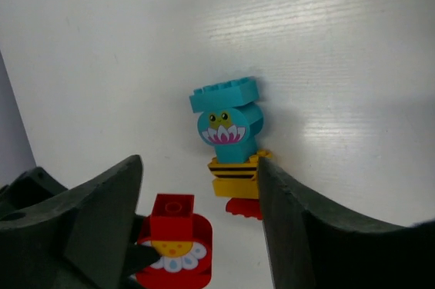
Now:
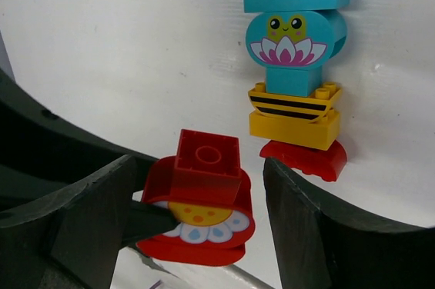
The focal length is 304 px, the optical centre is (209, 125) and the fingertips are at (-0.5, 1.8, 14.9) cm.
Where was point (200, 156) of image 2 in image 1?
[168, 209]
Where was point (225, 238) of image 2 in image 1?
[194, 265]
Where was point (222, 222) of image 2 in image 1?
[188, 252]
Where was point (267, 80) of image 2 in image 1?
[217, 155]
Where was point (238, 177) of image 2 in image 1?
[191, 218]
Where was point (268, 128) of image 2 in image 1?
[226, 189]
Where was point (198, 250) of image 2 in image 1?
[178, 278]
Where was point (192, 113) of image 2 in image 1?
[174, 186]
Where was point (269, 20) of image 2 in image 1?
[208, 116]
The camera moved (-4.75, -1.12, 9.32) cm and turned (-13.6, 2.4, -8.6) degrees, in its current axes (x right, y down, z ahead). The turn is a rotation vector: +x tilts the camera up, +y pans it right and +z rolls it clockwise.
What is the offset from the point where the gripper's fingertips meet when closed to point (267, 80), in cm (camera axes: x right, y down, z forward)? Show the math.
In image 1: (217, 155)
Lens distortion: small
Corrected for the turn = (217, 155) rotated by (13.6, -2.4, 8.6) degrees = (205, 83)
Parallax in x = 205 − 267 = -62 px
Pixels from centre = 205 − 209 = -4 px
Depth = (focal length × move right − pixels from centre × move ahead) ÷ parallax = (304 × (-4.75) − (-4) × 9.32) ÷ (-62) = (-1444 − (-37.28)) ÷ (-62) = -1406.72 ÷ (-62) = 22.7 cm
Right of the camera = (x − centre x) × depth ÷ focal length = (267 − 209) × 22.7 ÷ 304 = 4.3 cm
Down from the camera = (y − centre y) × depth ÷ focal length = (80 − 125) × 22.7 ÷ 304 = -3.4 cm
Offset = (right, down, depth) − fingertips = (4.3, -3.4, 22.7) − (-0.5, 1.8, 14.9) = (4.8, -5.2, 7.8) cm
Is that point where the fingertips would close? no
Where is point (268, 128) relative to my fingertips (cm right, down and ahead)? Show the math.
In image 1: (226, 189)
Lens distortion: small
Corrected for the turn = (226, 189) rotated by (13.6, -2.4, 8.6) degrees = (209, 117)
Parallax in x = 209 − 268 = -59 px
Pixels from centre = 209 − 209 = 0 px
Depth = (focal length × move right − pixels from centre × move ahead) ÷ parallax = (304 × (-4.75) − 0 × 9.32) ÷ (-59) = (-1444 − 0) ÷ (-59) = -1444 ÷ (-59) = 24.5 cm
Right of the camera = (x − centre x) × depth ÷ focal length = (268 − 209) × 24.5 ÷ 304 = 4.8 cm
Down from the camera = (y − centre y) × depth ÷ focal length = (128 − 125) × 24.5 ÷ 304 = 0.2 cm
Offset = (right, down, depth) − fingertips = (4.8, 0.2, 24.5) − (-0.5, 1.8, 14.9) = (5.3, -1.6, 9.6) cm
Is that point where the fingertips would close? no
